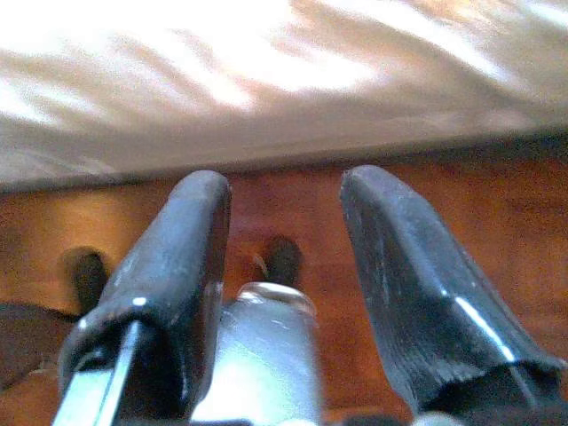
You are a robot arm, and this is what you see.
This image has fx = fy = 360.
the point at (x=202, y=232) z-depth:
66mm.
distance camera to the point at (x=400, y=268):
63mm.
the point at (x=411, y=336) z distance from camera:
63mm.
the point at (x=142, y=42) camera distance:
237mm.
